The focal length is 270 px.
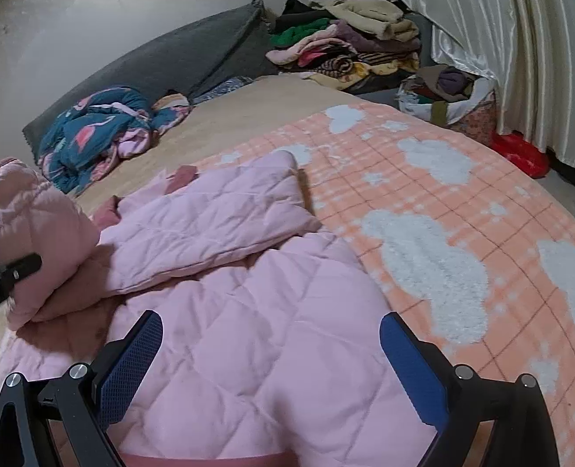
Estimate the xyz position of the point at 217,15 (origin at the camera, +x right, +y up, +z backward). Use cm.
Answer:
(-49.0, 165.0, -147.2)

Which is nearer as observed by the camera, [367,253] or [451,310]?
[451,310]

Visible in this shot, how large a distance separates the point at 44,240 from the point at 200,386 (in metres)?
0.231

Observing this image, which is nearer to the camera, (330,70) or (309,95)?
(309,95)

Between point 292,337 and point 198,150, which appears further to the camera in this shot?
point 198,150

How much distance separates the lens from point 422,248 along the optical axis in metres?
0.240

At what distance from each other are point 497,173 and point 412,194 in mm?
145

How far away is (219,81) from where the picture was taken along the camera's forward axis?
5.355ft

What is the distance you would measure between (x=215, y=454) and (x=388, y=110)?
0.680 m

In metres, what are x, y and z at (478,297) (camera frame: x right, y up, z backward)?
(0.162, -0.052, -0.181)

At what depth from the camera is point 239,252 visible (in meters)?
0.256

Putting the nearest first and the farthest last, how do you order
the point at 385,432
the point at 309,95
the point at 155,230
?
the point at 385,432 < the point at 155,230 < the point at 309,95

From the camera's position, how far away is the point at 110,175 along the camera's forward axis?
2.960 ft

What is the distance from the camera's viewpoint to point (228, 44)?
1.518 m

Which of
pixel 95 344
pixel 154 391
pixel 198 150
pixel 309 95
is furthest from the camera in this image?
pixel 309 95

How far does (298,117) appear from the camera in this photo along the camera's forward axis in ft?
2.222

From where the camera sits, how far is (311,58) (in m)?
1.288

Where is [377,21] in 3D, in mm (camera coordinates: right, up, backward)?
(533, 1201, -1105)

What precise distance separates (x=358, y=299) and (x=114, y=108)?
4.709 ft

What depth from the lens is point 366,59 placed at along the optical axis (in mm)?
1287

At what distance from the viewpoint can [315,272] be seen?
0.715ft

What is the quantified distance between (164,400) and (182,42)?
2087mm

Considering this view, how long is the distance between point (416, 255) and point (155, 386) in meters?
0.256
